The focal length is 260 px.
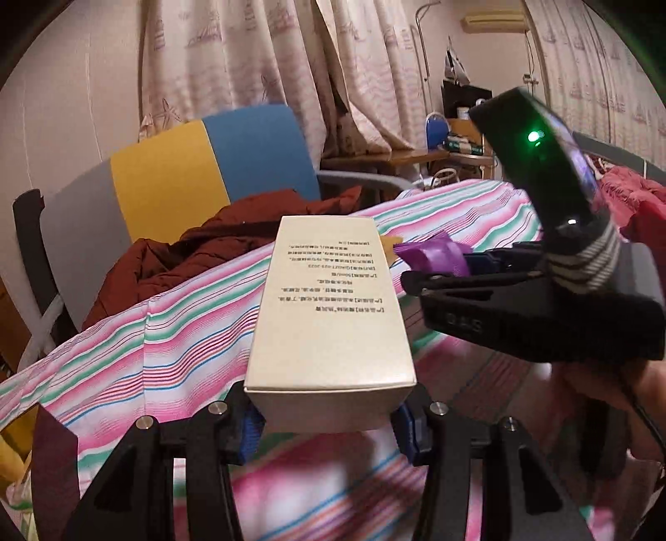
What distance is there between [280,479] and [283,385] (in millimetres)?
86

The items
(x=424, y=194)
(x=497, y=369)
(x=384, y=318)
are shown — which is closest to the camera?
(x=384, y=318)

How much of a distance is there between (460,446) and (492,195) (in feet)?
1.974

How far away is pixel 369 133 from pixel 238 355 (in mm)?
1177

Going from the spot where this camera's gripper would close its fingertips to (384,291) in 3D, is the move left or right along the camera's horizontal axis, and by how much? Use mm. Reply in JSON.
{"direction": "right", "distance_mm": 23}

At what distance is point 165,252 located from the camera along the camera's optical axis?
0.460 m

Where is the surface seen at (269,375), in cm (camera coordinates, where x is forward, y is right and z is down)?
(7.4, -1.7, 2.6)

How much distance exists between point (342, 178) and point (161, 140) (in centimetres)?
69.2

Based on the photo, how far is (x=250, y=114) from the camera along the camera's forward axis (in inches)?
31.22

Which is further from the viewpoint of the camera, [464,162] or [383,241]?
[464,162]

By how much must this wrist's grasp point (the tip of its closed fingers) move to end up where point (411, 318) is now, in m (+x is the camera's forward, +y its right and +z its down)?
(0.076, 0.072, -0.011)

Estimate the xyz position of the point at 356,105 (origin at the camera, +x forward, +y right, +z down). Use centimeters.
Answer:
(103.2, 14.7, -93.5)

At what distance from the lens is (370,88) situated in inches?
40.97

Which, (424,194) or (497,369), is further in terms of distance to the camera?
(424,194)

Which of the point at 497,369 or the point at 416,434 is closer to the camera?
the point at 416,434

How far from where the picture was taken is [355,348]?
80 millimetres

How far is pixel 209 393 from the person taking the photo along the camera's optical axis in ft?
0.551

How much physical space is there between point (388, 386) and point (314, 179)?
3.381ft

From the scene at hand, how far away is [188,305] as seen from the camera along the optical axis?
0.914 feet

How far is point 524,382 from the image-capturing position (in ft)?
0.420

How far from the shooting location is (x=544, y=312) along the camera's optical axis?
64 millimetres

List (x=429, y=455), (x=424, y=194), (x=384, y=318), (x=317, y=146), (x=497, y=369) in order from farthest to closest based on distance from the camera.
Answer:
(x=317, y=146) → (x=424, y=194) → (x=497, y=369) → (x=384, y=318) → (x=429, y=455)

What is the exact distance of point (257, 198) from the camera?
0.531 m

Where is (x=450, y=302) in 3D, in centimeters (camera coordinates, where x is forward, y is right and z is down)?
(10.4, 5.4, 0.5)

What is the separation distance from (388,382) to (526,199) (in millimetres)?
625

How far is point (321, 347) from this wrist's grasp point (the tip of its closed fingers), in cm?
5.3

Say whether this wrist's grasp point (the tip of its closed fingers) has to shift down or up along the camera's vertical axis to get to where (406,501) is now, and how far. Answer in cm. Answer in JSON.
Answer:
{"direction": "down", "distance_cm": 7.0}
